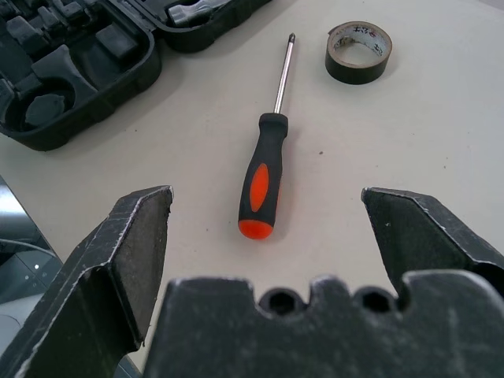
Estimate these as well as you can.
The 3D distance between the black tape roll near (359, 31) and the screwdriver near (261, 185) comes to 16 cm.
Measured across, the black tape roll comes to 5 cm.
